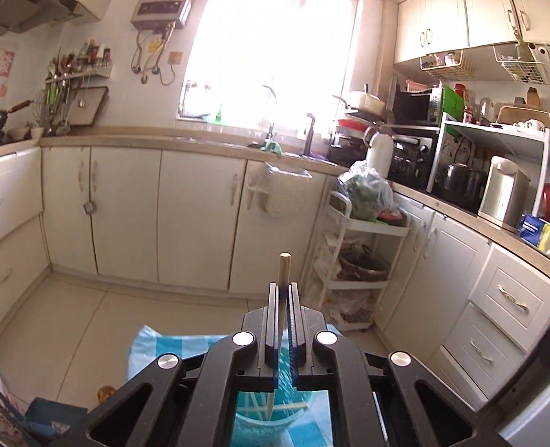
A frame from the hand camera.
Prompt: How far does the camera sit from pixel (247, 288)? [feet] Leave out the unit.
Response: 4.0

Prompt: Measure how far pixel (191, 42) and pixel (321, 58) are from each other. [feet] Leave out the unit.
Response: 2.9

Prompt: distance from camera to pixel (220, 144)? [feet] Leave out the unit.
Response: 3.1

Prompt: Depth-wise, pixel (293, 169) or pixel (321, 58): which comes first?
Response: pixel (293, 169)

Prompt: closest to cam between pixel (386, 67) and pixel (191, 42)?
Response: pixel (191, 42)

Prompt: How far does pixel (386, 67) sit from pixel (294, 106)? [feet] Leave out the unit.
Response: 2.5

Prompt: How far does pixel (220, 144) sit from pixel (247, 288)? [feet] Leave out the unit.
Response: 2.3

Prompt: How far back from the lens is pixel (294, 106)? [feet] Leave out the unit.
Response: 4.9

